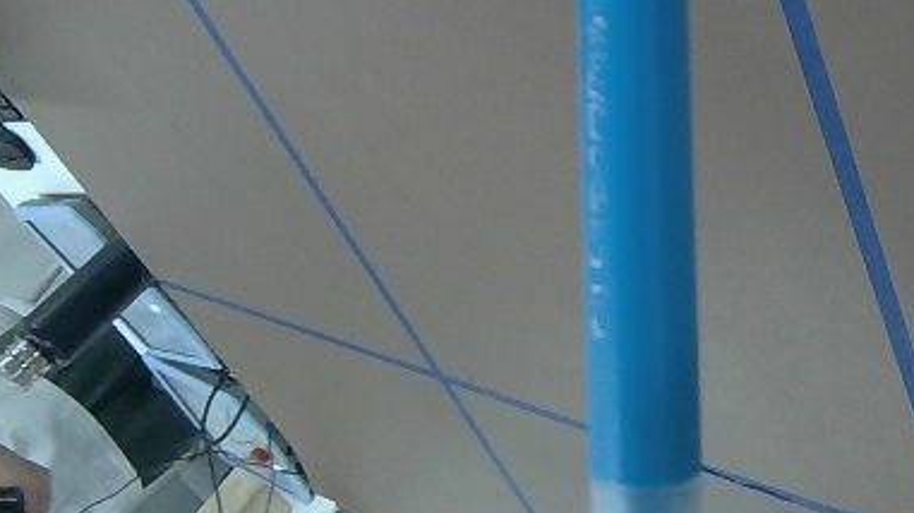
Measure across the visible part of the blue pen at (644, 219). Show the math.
Actual size ≈ 1.4 cm
Opposite edges: (583, 221), (694, 218)
Apparent size = √((694 - 583)² + (221 - 218)²) = 111 px
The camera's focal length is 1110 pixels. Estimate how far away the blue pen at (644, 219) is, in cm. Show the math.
Distance = focal length · actual size / apparent size = 1110 · 1.4 / 111 = 14.0 cm
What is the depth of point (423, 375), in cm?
86.7
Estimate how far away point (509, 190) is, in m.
0.601
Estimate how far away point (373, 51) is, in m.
0.586
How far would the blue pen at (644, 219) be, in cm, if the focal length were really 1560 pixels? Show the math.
Distance = focal length · actual size / apparent size = 1560 · 1.4 / 111 = 19.7 cm
